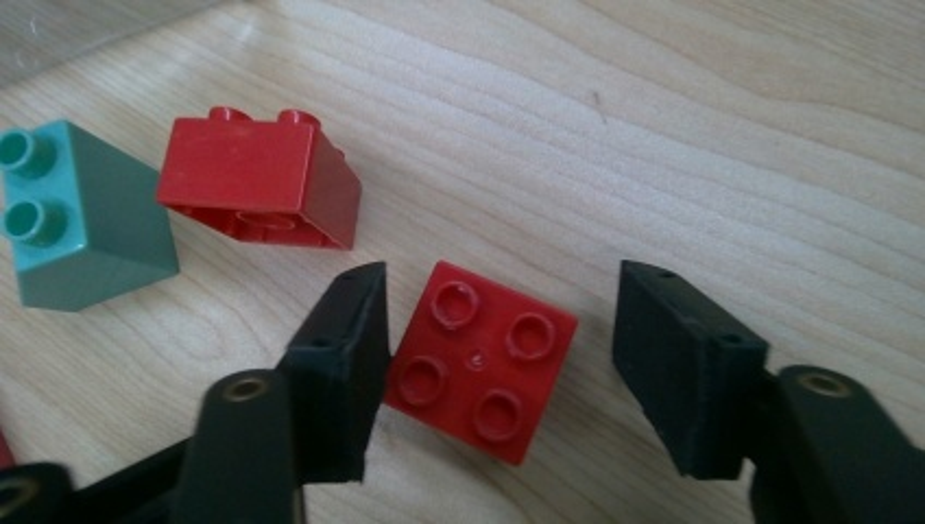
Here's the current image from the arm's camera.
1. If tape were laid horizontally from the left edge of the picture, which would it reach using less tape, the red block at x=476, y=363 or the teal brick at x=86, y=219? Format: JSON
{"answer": "the teal brick"}
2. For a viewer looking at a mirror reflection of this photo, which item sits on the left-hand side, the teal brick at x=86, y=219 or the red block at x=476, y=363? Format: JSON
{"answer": "the red block"}
